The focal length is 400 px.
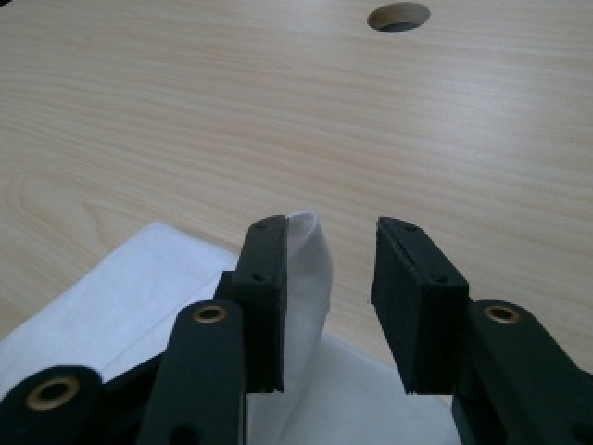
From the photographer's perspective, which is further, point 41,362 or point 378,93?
point 378,93

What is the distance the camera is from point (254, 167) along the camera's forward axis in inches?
10.00

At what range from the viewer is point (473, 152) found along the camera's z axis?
0.753 feet

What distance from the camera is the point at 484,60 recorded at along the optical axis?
0.281 metres

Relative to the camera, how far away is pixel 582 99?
0.241 metres

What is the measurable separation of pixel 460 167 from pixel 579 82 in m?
0.105

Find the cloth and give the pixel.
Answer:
(310,269)

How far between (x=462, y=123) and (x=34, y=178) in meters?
0.296

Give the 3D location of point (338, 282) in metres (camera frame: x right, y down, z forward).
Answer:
(0.020, 0.029, 0.194)

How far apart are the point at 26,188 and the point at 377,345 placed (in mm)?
264

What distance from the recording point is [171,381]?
5.7 centimetres

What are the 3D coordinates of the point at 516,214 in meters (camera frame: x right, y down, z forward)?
(0.109, -0.004, 0.199)

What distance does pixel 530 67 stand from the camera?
26.7 centimetres

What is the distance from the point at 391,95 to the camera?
27.5 centimetres

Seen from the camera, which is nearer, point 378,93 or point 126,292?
point 126,292

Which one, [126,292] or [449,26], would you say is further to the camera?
[449,26]

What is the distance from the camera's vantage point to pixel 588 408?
0.053 meters

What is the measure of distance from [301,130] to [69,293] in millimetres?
168
